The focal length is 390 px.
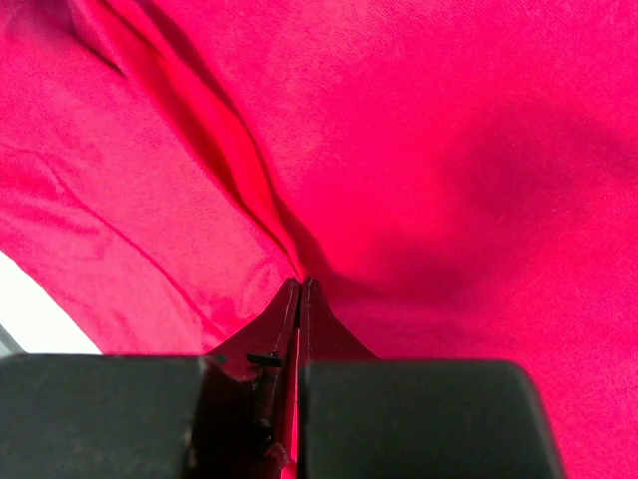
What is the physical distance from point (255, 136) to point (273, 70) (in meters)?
0.025

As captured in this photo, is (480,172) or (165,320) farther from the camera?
(165,320)

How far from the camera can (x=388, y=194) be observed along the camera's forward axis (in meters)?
0.133

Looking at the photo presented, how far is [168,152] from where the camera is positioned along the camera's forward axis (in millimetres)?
172

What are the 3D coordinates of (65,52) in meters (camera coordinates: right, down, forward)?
(-0.115, -0.088, 0.175)

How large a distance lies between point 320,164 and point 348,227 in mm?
25

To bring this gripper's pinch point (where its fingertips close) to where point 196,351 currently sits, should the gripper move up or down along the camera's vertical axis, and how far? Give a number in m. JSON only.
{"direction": "down", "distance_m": 0.040}

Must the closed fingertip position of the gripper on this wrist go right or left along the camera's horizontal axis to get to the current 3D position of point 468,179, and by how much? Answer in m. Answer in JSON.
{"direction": "right", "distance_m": 0.052}

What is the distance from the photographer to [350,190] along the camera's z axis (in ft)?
0.457

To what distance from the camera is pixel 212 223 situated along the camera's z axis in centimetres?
17.4

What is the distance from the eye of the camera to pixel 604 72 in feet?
0.318

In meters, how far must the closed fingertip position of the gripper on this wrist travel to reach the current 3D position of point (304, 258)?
0.013

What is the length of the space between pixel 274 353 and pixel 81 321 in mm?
227

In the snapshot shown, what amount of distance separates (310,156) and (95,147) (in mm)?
117

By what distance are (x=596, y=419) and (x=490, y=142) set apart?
0.095 m

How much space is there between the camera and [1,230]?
24.9 centimetres

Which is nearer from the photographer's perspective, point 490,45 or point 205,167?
point 490,45

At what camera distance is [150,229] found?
19.1cm

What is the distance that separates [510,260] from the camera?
0.121 m

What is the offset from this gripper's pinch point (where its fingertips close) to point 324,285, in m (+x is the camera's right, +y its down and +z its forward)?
(0.008, 0.000, 0.007)

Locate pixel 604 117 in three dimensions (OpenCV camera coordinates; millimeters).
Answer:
(74, -33, 100)

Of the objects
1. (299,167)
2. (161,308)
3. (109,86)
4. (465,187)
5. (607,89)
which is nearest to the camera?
(607,89)

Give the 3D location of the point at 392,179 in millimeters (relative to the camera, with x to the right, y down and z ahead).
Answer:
(24, -22, 131)

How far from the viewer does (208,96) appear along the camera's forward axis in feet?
0.499

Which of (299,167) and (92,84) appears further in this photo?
(92,84)

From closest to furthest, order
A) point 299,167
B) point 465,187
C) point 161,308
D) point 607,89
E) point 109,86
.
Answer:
point 607,89 < point 465,187 < point 299,167 < point 109,86 < point 161,308

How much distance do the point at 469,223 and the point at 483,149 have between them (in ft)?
0.076
